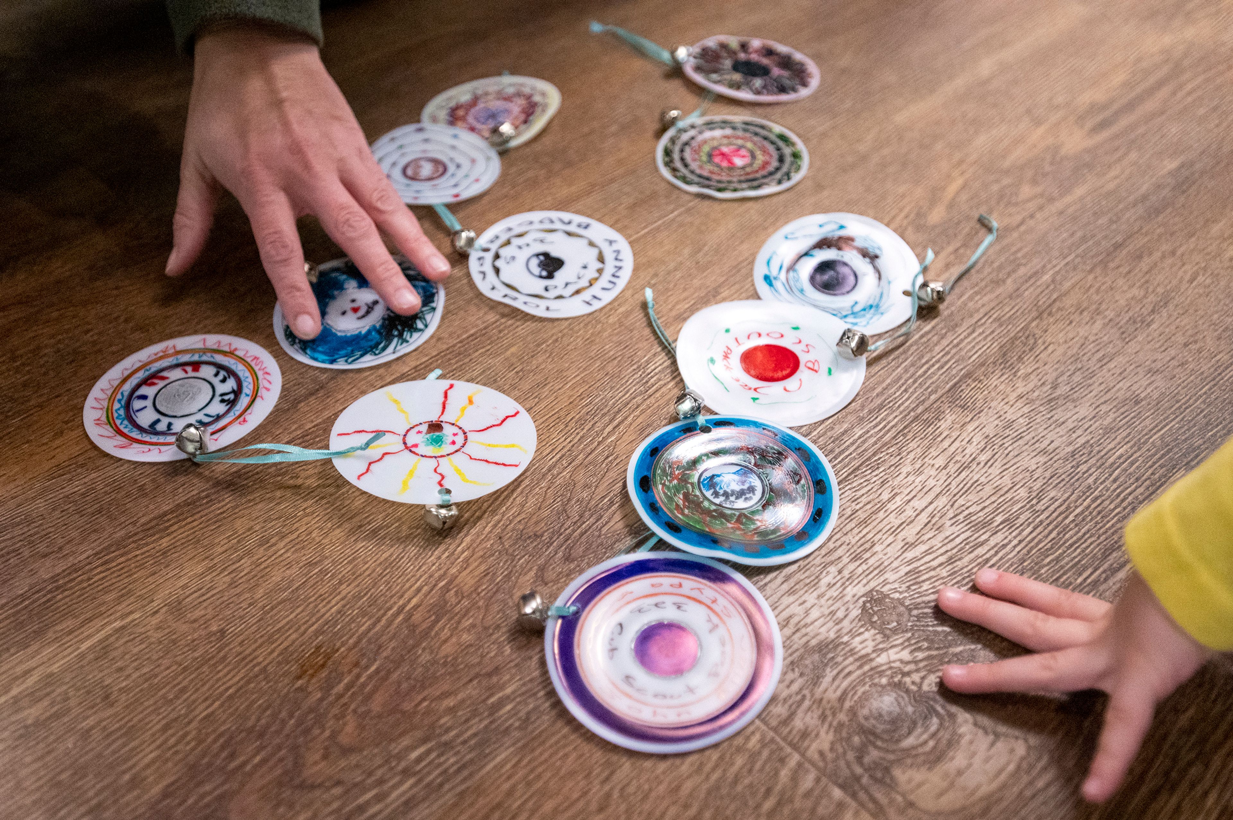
Q1. Which one is deeper in the image, the white circular disc seen at x=433, y=440 or the light blue ribbon seen at x=636, y=42? Format: JSON
A1. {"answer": "light blue ribbon"}

Q2. Q: distance between the white circular disc seen at x=433, y=440 and the light blue ribbon seen at x=636, y=42 (centimetres)? Format: JSON
A2. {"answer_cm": 37.4}

Q3. Range to the spot at pixel x=641, y=511 (centimetres)? Format: JSON
A3. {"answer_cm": 45.4}

Q4. What is the depth value of the spot at pixel x=704, y=98 (centimetres)? Format: JSON
A4. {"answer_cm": 70.0}

Q5. The spot at pixel x=32, y=126 and the spot at pixel x=466, y=632: distance (centimetres)? Format: JSON
A5. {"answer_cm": 43.5}

Q6. How far from the camera would you say the spot at pixel x=466, y=632 is (centimetres)? Format: JSON
A6. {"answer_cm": 42.5}

Q7. Could you tell me how far apart the spot at pixel x=641, y=511 and the spot at pixel x=704, y=98 really are (centimetres)? Format: JSON
A7. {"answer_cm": 34.2}

